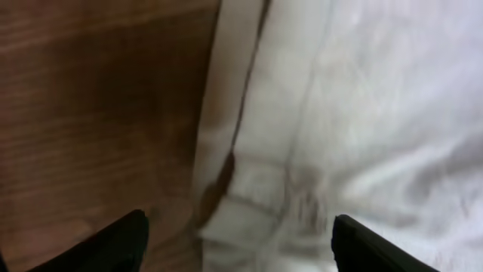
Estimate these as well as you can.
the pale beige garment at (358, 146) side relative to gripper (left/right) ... right
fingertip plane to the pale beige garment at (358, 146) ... 4cm
